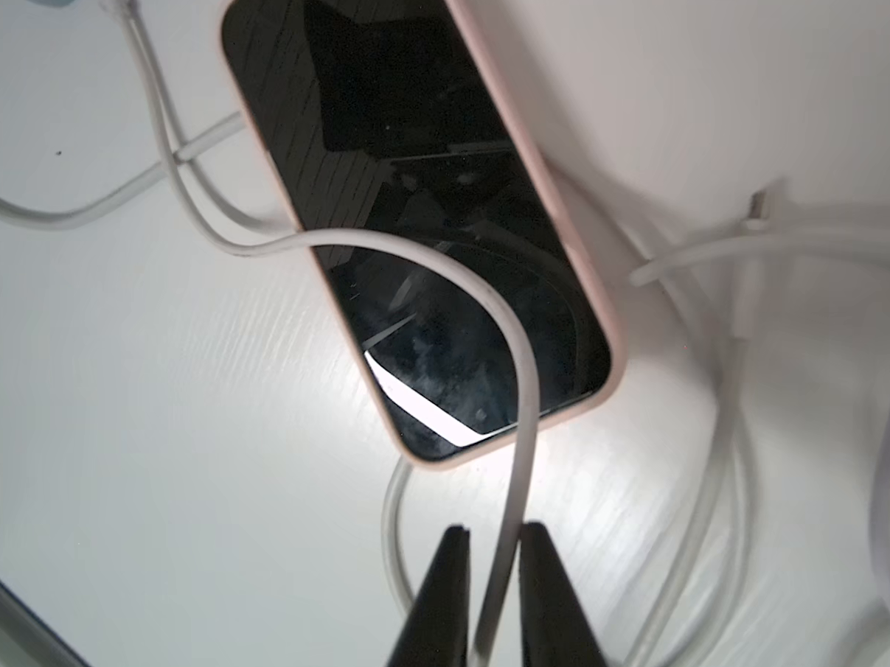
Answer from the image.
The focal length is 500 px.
Input: Where do I need to move, side to side and up and down, to be pointing at the pink phone at x=386, y=124?
Output: left 3.5 cm, up 5.9 cm
Input: Quick one: fingertip distance to the pink-cased phone at x=534, y=163?
Output: 9.0 cm
Input: Camera distance of the pink phone at x=386, y=124?
Output: 14.8 cm
